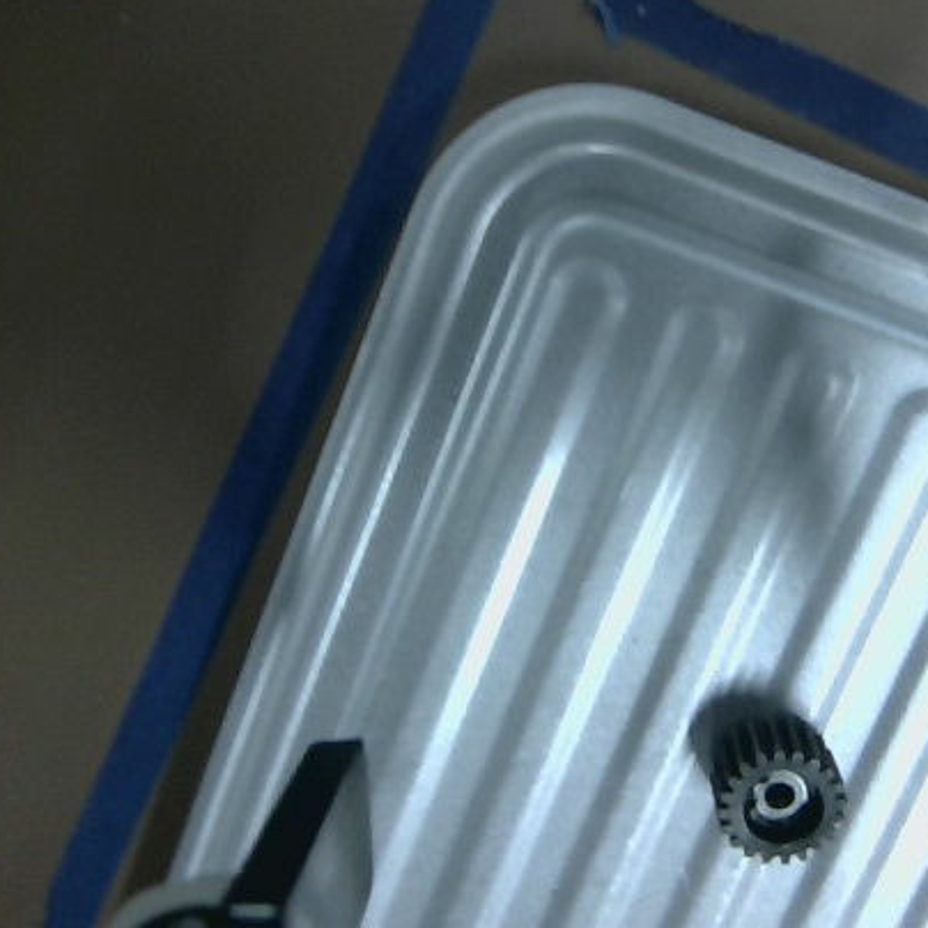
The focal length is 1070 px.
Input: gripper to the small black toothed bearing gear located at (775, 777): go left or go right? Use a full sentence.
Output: Measured against the claw, the small black toothed bearing gear located at (775, 777) lies right.
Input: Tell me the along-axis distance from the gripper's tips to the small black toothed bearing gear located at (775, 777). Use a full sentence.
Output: The fingertips would draw even with the small black toothed bearing gear located at (775, 777) after a forward move of 0.015 metres.
